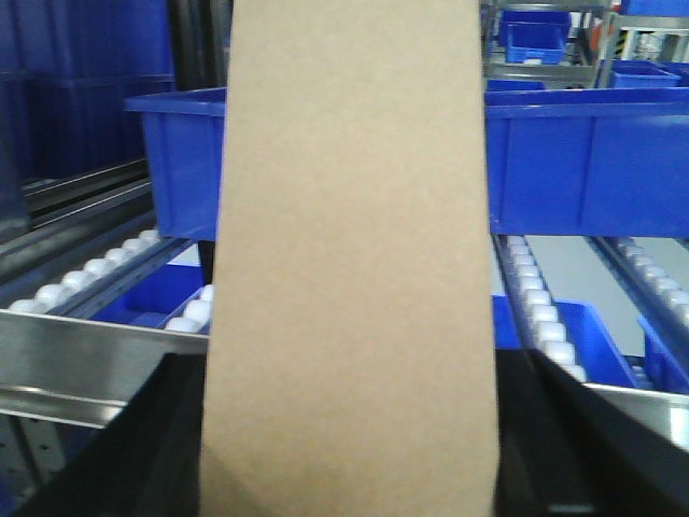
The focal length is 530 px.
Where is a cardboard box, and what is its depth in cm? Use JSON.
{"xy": [350, 270], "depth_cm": 9.1}
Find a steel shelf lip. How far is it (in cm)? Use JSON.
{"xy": [87, 361], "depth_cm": 44.1}
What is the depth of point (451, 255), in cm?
8.9
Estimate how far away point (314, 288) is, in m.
0.091
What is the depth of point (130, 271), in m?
0.643
